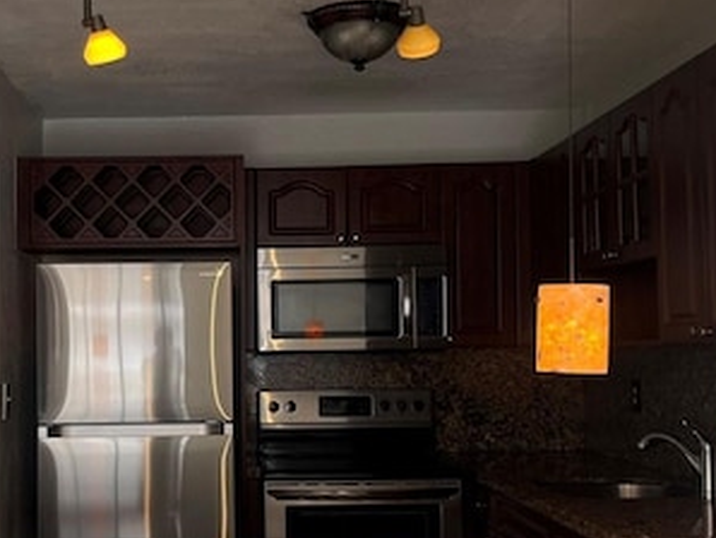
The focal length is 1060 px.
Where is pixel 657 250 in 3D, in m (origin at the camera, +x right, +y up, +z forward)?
(0.84, 0.05, 3.18)

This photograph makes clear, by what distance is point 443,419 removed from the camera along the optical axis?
453 centimetres

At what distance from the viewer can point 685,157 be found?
298 cm

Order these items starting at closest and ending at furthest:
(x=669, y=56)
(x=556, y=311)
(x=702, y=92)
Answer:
(x=556, y=311), (x=702, y=92), (x=669, y=56)

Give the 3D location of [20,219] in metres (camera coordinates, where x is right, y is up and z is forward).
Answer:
(-1.26, 0.19, 3.85)

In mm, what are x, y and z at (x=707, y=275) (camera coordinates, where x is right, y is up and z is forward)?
(872, -20, 2849)

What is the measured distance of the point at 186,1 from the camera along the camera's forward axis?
2950mm

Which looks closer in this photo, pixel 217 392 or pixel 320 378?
pixel 217 392

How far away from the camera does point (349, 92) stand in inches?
164

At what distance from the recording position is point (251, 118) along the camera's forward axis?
4.51 meters

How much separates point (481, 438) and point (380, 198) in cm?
112

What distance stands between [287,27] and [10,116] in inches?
45.5

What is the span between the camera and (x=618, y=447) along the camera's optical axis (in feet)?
14.1

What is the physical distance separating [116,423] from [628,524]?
1.87 meters

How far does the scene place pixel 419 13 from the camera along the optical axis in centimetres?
260

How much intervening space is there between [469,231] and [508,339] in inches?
17.8

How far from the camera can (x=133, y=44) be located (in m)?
3.35

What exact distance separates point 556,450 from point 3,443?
2.30 m

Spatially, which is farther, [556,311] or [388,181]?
[388,181]

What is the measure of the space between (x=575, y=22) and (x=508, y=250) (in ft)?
3.89

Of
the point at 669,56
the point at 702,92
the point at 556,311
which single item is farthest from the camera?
the point at 669,56

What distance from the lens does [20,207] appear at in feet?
12.6
